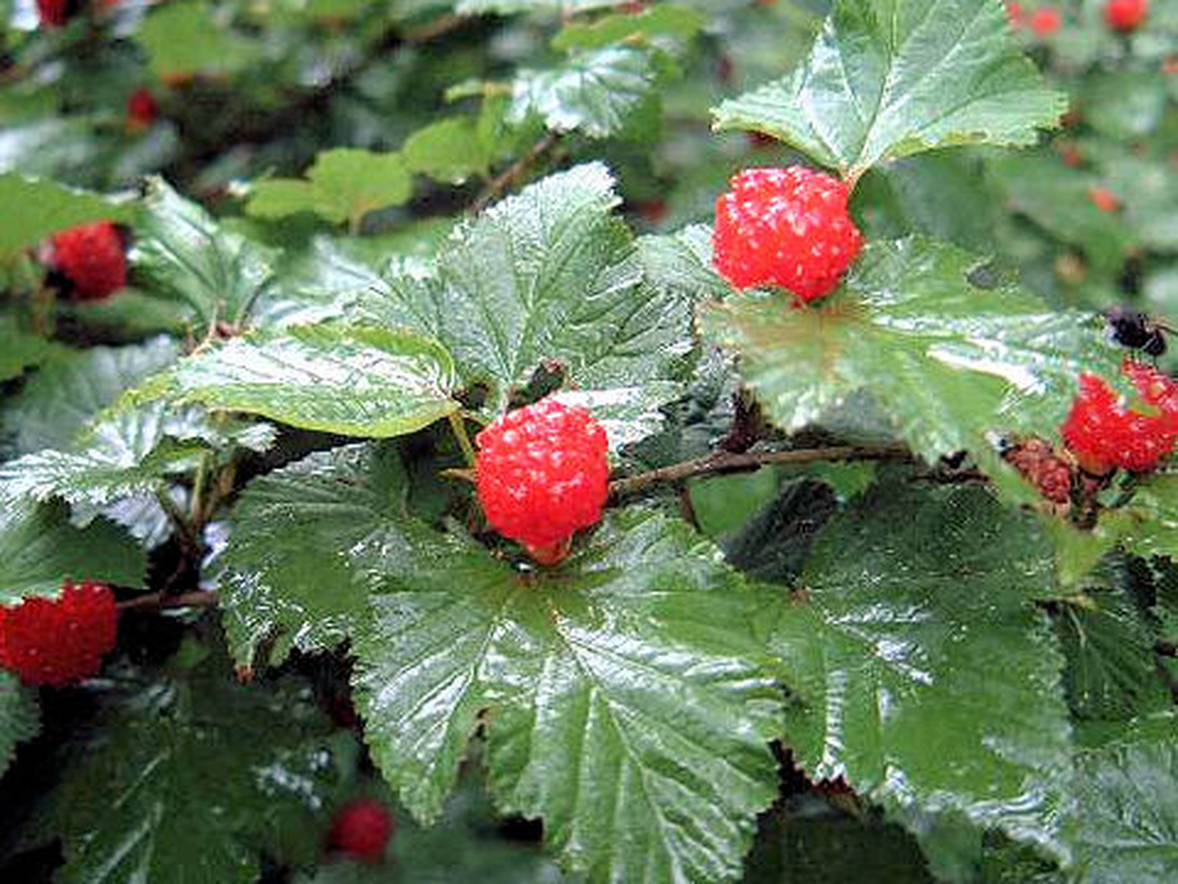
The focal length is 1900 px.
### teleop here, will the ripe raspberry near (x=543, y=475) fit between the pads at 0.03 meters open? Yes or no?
Yes

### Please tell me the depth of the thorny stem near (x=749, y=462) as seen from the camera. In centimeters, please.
22.0 centimeters

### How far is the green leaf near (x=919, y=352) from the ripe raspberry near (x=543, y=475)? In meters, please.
0.041 meters

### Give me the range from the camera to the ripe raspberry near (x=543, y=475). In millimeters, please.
199 millimeters

